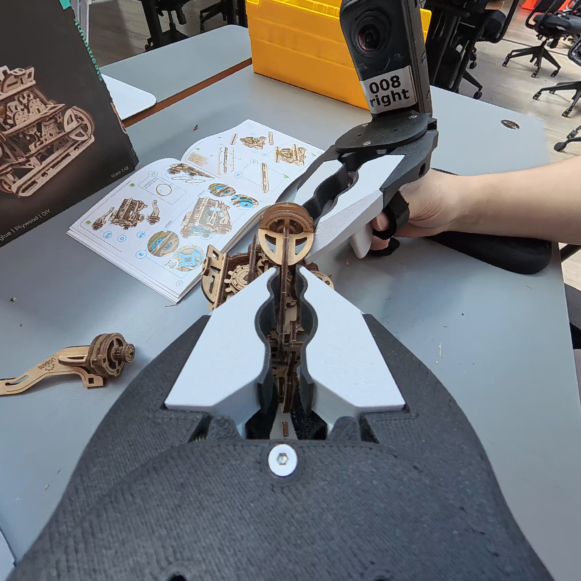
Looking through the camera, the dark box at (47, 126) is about 21 centimeters away.
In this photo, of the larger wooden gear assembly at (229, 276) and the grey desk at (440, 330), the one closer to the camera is the larger wooden gear assembly.
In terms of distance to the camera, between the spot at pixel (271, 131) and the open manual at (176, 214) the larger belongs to the spot at pixel (271, 131).
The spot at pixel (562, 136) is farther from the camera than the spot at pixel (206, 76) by 179 centimeters.
